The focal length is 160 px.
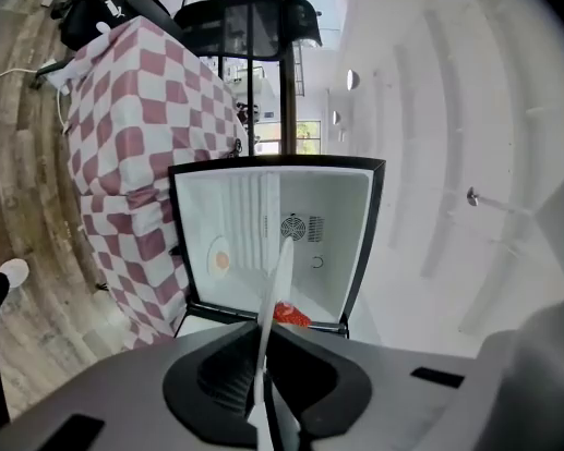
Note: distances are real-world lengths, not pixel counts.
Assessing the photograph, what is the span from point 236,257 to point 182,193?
33.8 centimetres

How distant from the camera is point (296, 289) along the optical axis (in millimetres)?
506

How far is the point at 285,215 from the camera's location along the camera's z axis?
21.31 inches

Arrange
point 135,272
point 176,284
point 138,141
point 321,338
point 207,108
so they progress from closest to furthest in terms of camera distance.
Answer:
point 321,338
point 138,141
point 135,272
point 176,284
point 207,108

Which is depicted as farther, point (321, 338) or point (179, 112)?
point (179, 112)

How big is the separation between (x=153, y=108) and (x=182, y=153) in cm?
14.6

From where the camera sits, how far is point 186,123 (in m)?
0.402

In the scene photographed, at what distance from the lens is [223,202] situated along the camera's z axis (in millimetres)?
553

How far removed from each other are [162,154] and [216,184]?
0.196m

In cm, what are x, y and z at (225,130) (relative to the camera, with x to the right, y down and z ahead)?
(-23.0, -41.2, 63.4)

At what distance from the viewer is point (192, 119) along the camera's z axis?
0.427m

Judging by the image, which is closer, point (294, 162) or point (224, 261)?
point (294, 162)

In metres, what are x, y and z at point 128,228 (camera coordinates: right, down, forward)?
(-0.346, -0.003, 0.283)

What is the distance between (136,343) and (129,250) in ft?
1.578

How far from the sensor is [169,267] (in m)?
0.373

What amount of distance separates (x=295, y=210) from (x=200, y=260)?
1.088 ft

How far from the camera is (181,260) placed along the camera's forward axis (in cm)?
41.9

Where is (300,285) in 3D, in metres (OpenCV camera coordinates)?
(0.064, 0.200, 0.522)

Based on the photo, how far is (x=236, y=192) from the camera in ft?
1.772

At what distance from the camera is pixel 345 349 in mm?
63

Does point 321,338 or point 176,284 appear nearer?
point 321,338

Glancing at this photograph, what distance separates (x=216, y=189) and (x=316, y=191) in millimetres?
320

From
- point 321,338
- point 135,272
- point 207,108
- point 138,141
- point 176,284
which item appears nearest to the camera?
point 321,338
